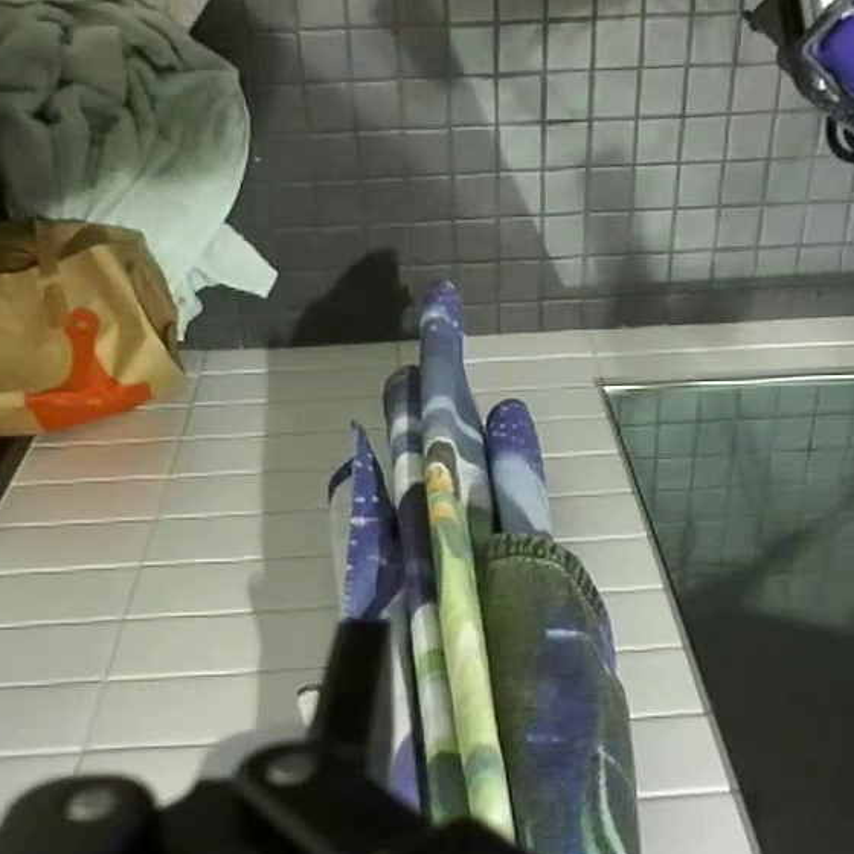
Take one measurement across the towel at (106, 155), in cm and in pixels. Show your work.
Physical size ≈ 25.1 cm
Edges: (4, 173), (249, 132)
Apparent size = √((249 − 4)² + (173 − 132)²) = 248 px
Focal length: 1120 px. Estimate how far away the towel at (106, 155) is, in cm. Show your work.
Depth = focal length × physical size / apparent size = 1120 × 25.1 / 248 = 113.4 cm
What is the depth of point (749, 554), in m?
1.665
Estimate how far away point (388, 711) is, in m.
0.136
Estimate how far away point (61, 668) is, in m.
0.878
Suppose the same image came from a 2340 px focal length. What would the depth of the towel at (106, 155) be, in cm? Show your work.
Depth = focal length × physical size / apparent size = 2340 × 25.1 / 248 = 236.8 cm
